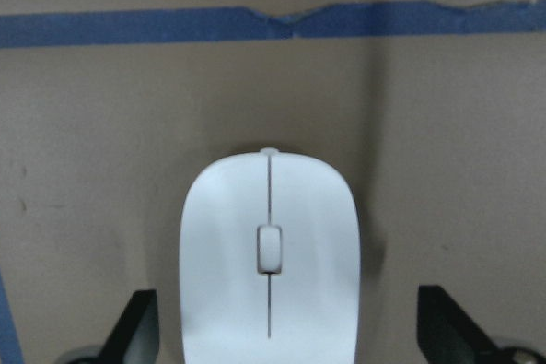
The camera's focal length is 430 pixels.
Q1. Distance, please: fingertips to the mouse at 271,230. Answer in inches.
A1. 1.5 in.

